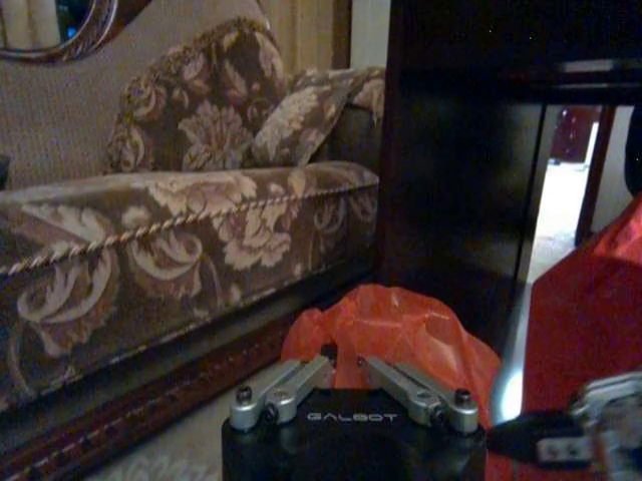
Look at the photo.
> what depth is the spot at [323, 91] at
129.0 cm.
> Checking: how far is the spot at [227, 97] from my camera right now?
133.7 cm.
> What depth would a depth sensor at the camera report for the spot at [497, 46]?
46.0 cm.
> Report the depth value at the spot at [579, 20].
39.7 cm.
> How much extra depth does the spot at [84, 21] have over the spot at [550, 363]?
86.8 cm.
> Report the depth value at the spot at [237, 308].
73.3 cm.
